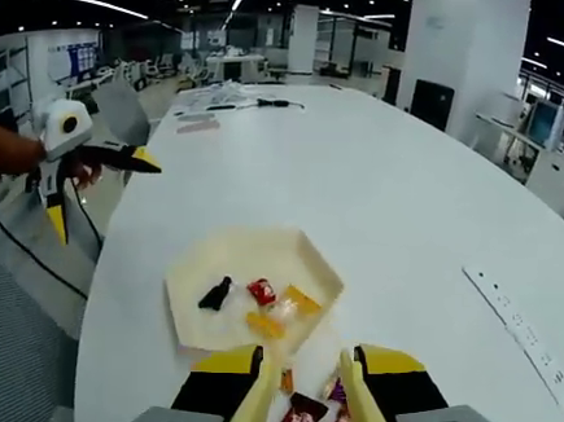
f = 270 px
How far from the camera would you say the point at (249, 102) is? 116cm.
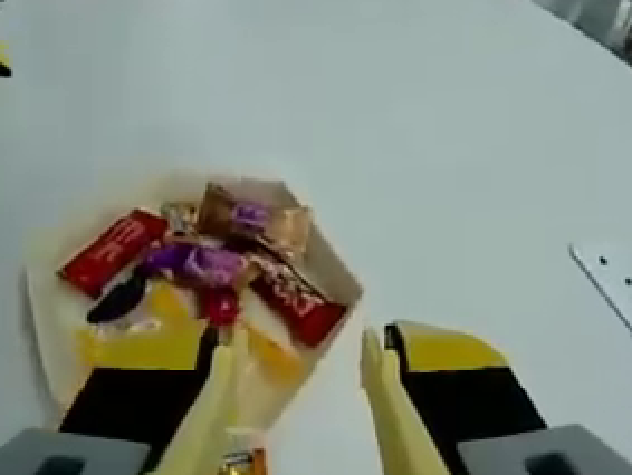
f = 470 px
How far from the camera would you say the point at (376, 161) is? 45cm.
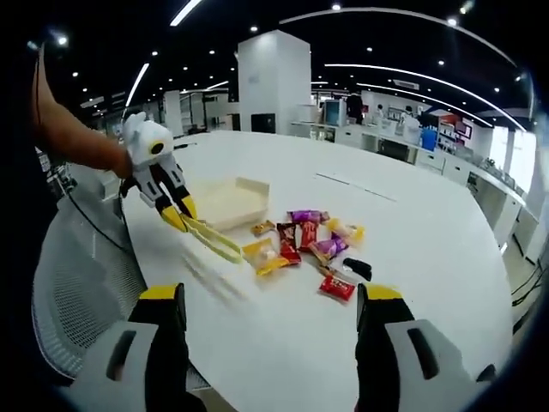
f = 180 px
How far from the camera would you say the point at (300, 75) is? 279cm.
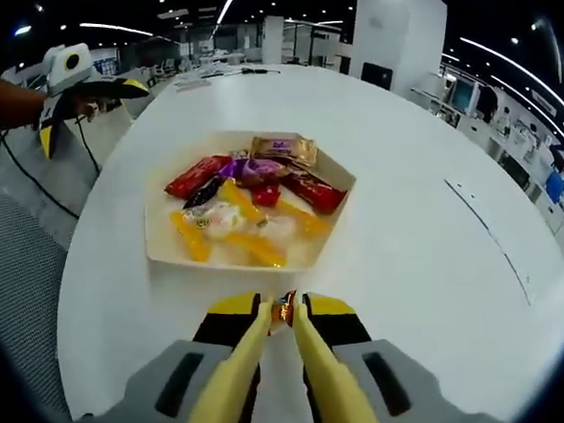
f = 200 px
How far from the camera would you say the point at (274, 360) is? 11cm.
